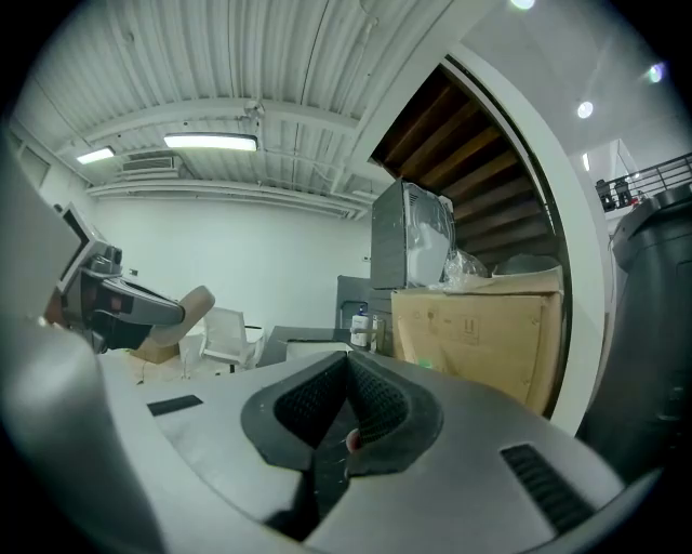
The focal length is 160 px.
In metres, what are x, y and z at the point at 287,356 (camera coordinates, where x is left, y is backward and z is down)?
(0.230, -0.560, 0.317)

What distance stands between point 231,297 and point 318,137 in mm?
2539

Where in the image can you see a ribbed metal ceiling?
[217,64]

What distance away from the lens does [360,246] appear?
3033mm

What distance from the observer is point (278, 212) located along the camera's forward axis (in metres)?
2.594

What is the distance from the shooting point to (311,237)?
2742 mm

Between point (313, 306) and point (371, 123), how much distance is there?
8.255 feet

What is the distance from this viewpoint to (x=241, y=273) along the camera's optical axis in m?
2.299

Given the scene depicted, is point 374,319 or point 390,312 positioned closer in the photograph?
point 374,319

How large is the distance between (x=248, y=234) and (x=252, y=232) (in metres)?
0.079

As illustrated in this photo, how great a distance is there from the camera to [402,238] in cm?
104.3

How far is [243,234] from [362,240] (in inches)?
82.65

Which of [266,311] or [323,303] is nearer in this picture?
[266,311]

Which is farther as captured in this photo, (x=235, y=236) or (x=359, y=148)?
(x=235, y=236)

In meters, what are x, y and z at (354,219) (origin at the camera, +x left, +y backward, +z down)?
(-0.122, -3.018, -1.025)

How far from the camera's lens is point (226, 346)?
125.8cm

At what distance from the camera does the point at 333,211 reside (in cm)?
283.7

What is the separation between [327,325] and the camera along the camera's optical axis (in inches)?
103.29
